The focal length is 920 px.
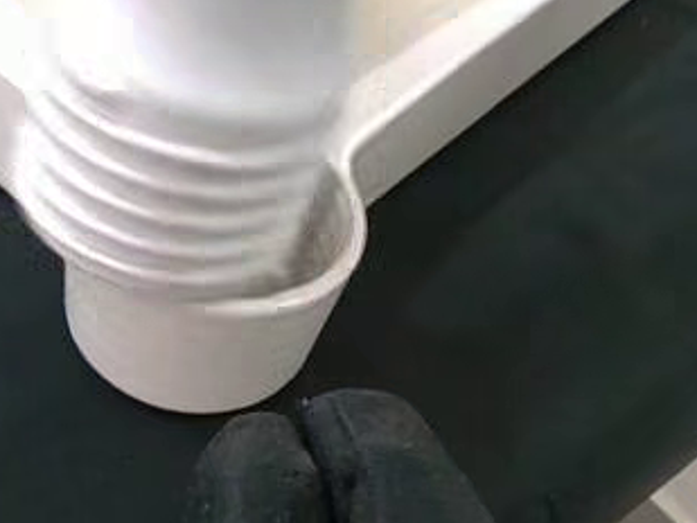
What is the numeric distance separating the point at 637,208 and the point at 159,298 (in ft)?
0.494

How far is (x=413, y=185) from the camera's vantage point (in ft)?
0.748

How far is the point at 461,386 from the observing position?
0.630ft

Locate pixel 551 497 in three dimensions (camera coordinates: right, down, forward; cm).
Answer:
(4.0, 4.7, 18.3)

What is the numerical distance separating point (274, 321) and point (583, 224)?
0.117 metres

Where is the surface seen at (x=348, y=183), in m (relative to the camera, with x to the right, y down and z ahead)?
(0.000, -0.013, 0.164)

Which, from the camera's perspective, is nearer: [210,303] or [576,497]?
[210,303]

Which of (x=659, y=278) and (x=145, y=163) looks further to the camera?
(x=659, y=278)

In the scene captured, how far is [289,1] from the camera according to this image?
106 millimetres

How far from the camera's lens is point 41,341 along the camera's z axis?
169 millimetres

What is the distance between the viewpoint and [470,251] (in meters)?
0.219

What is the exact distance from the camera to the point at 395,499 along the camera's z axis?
72 mm

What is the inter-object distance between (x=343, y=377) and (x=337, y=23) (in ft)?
0.286

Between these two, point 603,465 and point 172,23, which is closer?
point 172,23

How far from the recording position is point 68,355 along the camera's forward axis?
0.554ft

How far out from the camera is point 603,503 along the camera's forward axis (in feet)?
0.619

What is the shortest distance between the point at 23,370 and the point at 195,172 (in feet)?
0.229

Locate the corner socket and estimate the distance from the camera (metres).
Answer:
(197, 309), 0.139 metres
